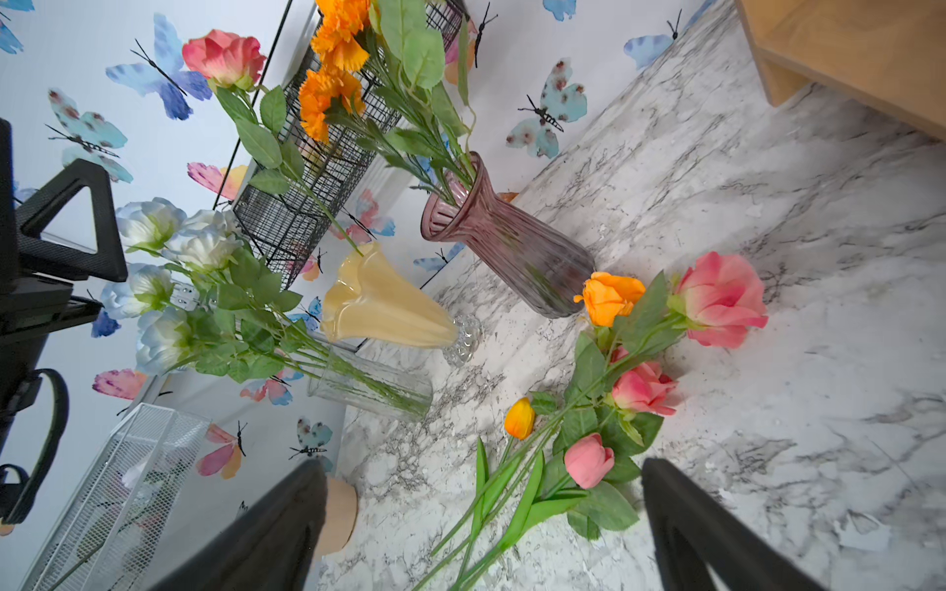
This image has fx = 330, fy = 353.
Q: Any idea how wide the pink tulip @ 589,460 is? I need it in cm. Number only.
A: 4.1
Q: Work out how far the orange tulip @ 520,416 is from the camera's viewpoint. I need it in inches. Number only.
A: 15.8
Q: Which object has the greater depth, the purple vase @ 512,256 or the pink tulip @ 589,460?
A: purple vase
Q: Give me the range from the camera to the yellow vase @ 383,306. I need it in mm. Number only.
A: 441
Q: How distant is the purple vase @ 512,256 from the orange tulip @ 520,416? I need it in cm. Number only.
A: 18.1
